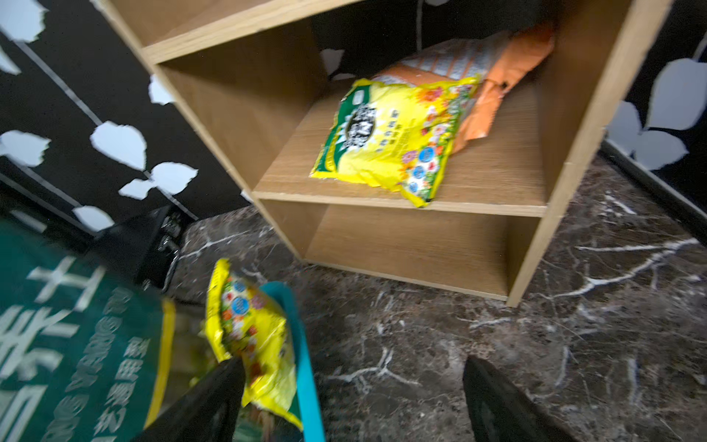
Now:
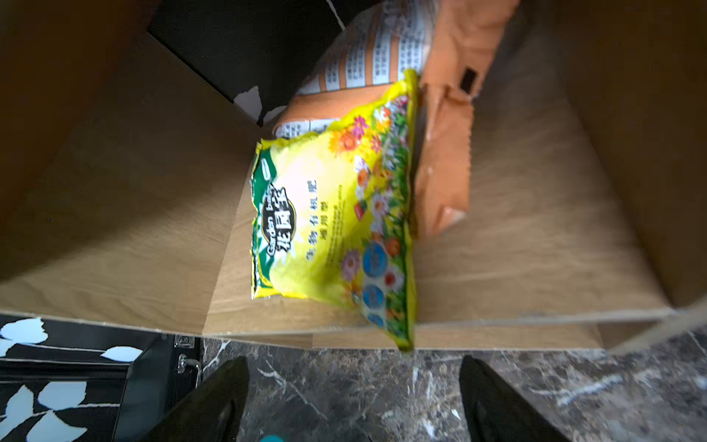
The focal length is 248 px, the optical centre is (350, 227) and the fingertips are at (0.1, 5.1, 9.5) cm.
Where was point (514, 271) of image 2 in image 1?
[488, 187]
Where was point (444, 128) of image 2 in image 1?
[487, 102]
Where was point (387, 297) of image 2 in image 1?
[426, 175]
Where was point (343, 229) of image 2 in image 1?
[408, 140]
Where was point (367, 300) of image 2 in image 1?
[415, 173]
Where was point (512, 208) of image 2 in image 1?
[496, 164]
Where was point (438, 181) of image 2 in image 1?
[476, 121]
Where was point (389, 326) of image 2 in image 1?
[419, 191]
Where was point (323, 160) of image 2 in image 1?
[409, 101]
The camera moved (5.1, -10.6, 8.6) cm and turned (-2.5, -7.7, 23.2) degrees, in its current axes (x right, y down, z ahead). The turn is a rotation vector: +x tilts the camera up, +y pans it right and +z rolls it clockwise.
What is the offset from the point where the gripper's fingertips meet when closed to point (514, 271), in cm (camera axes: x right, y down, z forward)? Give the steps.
In image 1: (488, 187)
Lens distortion: small
Corrected for the turn = (488, 187) rotated by (2.5, 7.7, -23.2) degrees = (504, 109)
Shift in y = 109 - 271 = -162 px
Pixels from centre = 109 - 227 = -118 px
Depth = (focal length × move down - pixels from centre × move ahead) / shift = (248 × (-10.6) - (-118) × 8.6) / (-162) = (-2628.8 - (-1014.8)) / (-162) = -1614 / (-162) = 10.0 cm
Right of the camera = (x - centre x) × depth / focal length = (514 - 350) × 10.0 / 248 = 6.6 cm
Down from the camera = (y - centre y) × depth / focal length = (271 - 227) × 10.0 / 248 = 1.8 cm
Offset = (right, down, depth) - fingertips = (6.6, 1.8, 10.0) - (0.1, 5.1, 9.5) = (6.5, -3.3, 0.5) cm
Would closing now pinch that exact spot? no
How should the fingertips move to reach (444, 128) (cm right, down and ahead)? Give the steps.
In image 1: (487, 102)
Lens distortion: small
Corrected for the turn = (487, 102) rotated by (2.5, 7.7, -23.2) degrees = (466, 22)
Shift in y = 22 - 128 = -106 px
Pixels from centre = 22 - 227 = -205 px
Depth = (focal length × move down - pixels from centre × move ahead) / shift = (248 × (-10.6) - (-205) × 8.6) / (-106) = (-2628.8 - (-1763)) / (-106) = -865.8 / (-106) = 8.2 cm
Right of the camera ≈ 3.1 cm
Down from the camera ≈ -3.1 cm
Offset = (right, down, depth) - fingertips = (3.1, -3.1, 8.2) - (0.1, 5.1, 9.5) = (3.0, -8.2, -1.3) cm
Would closing now pinch that exact spot? no
